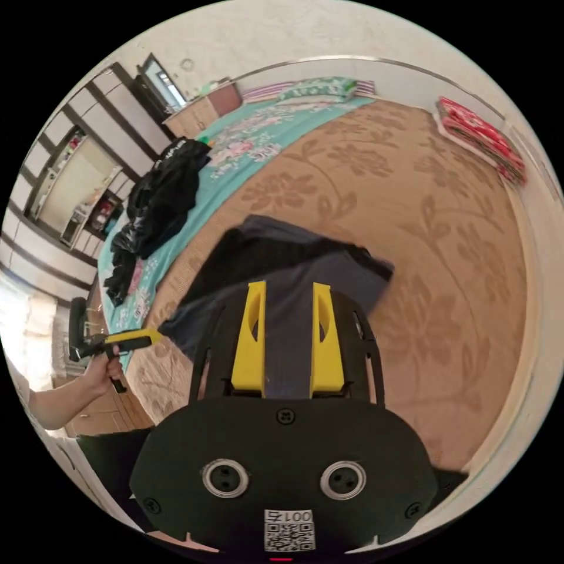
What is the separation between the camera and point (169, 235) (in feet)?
1.449

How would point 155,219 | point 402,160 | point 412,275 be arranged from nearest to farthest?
point 412,275, point 402,160, point 155,219

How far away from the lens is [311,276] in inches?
11.32

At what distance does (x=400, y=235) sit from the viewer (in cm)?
26.4

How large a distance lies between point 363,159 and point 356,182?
4.89 inches

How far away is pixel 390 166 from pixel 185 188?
2.213 feet

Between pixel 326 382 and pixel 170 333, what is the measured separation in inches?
15.84

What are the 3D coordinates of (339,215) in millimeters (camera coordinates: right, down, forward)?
(117, -151, 318)

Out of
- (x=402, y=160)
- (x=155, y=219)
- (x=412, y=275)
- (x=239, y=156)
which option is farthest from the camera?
(x=239, y=156)

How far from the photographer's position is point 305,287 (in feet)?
0.932

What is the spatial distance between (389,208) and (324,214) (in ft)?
0.482

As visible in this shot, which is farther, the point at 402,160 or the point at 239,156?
the point at 239,156

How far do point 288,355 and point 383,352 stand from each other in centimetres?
15.2

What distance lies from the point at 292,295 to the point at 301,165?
1.312ft

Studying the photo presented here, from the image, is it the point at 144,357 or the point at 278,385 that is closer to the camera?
the point at 278,385

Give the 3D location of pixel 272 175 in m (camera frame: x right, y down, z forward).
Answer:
(-0.034, -0.334, 0.428)

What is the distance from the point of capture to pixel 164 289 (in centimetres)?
38.1

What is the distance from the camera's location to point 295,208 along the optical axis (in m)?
0.357

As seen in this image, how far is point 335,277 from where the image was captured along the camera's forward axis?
27.5cm

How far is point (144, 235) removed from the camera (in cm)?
39.8

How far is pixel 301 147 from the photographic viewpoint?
1.466ft

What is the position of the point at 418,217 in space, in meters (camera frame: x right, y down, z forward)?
(0.286, -0.149, 0.261)
